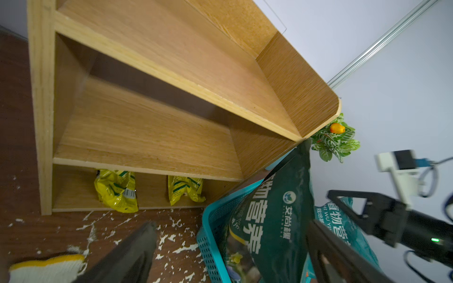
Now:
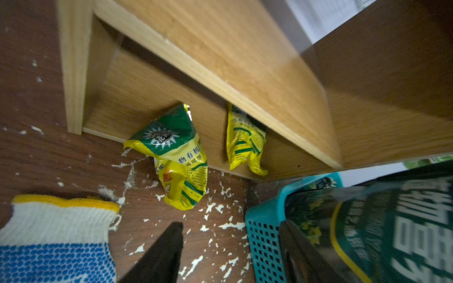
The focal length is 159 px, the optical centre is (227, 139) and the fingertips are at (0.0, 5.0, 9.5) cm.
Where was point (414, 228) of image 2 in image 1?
[255, 205]
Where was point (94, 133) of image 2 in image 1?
[61, 210]
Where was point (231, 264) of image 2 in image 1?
[188, 279]
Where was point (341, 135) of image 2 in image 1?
[241, 157]
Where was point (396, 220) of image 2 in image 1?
[250, 204]
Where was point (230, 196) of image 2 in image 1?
[181, 225]
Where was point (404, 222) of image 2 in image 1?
[252, 204]
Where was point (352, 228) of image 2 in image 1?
[234, 217]
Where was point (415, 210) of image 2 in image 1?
[258, 195]
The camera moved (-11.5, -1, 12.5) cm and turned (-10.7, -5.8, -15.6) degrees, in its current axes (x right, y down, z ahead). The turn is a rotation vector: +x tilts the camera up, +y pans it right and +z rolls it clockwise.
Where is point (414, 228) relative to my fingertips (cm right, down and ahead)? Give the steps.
In image 1: (255, 205)
Lens distortion: small
With the camera's turn undone = (255, 205) rotated by (10.7, 5.8, 15.6) degrees = (255, 180)
Shift in x = 255 − 414 = -159 px
Pixels from centre = 255 − 227 = 28 px
Depth = (focal length × move right − pixels from centre × move ahead) ÷ shift = (159 × (-11.5) − 28 × 12.5) ÷ (-159) = (-1828.5 − 350) ÷ (-159) = -2178.5 ÷ (-159) = 13.7 cm
Right of the camera ≈ 16.2 cm
Down from the camera ≈ 7.3 cm
From the fingertips = (right, down, depth) − fingertips = (16.2, 7.3, 13.7) − (0.0, 5.0, 9.5) = (16.2, 2.3, 4.2) cm
Would the fingertips close on that exact spot? no
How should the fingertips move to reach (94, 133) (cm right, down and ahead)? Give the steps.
In image 1: (61, 210)
Lens distortion: small
With the camera's turn undone = (61, 210) rotated by (10.7, 5.8, 15.6) degrees = (89, 134)
Shift in x = 89 − 94 = -5 px, too small to triangulate
Depth by eye ≈ 17.6 cm
Right of the camera = (x − centre x) × depth ÷ focal length = (94 − 227) × 17.6 ÷ 159 = -14.7 cm
Down from the camera = (y − centre y) × depth ÷ focal length = (133 − 139) × 17.6 ÷ 159 = -0.7 cm
From the fingertips = (right, down, depth) − fingertips = (-14.7, -0.7, 17.6) − (0.0, 5.0, 9.5) = (-14.7, -5.7, 8.1) cm
Would the fingertips close on that exact spot? no
